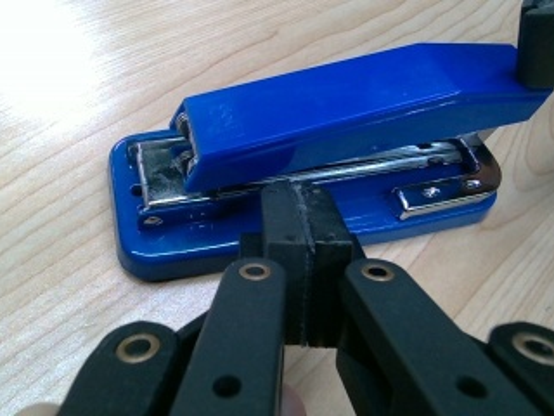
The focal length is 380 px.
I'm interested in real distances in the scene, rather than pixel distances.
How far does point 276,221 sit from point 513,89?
0.268 feet

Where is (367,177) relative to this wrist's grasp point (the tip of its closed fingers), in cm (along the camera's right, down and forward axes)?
(2.7, -1.2, 1.5)

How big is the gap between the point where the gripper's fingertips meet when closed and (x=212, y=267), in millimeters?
27

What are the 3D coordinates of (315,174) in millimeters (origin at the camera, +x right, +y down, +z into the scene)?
(12, -10, 115)

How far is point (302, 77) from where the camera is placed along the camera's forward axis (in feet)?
0.34

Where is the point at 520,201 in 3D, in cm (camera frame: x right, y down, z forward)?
(9.6, -0.2, 15.3)

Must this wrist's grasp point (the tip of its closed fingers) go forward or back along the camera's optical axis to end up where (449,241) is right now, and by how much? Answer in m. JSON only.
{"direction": "forward", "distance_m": 0.024}

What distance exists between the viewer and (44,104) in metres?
0.14

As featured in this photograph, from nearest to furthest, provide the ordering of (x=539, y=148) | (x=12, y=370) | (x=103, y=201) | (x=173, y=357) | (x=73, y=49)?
(x=173, y=357) → (x=12, y=370) → (x=103, y=201) → (x=73, y=49) → (x=539, y=148)

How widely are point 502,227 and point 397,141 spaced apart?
0.223 ft

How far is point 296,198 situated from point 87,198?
0.08 metres

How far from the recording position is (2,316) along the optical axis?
94mm

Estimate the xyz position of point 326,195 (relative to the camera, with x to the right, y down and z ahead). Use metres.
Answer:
(0.010, -0.003, 0.082)

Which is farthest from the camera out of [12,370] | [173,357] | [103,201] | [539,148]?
[539,148]

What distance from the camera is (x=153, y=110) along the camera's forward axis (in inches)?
5.67

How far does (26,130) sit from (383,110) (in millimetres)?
120

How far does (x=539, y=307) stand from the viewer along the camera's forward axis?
0.420 ft

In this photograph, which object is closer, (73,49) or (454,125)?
(454,125)

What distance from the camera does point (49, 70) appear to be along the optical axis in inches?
5.73

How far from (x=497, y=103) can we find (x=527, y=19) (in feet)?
0.07

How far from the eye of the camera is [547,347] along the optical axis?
0.148 feet

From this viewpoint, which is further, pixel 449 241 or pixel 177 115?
pixel 449 241

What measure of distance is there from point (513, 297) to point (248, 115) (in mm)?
106

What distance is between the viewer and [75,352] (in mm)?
93

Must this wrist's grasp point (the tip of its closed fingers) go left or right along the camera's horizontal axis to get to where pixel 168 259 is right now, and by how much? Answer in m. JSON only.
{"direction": "left", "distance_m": 0.033}

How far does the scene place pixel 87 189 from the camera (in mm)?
120

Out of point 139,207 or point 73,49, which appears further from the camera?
point 73,49
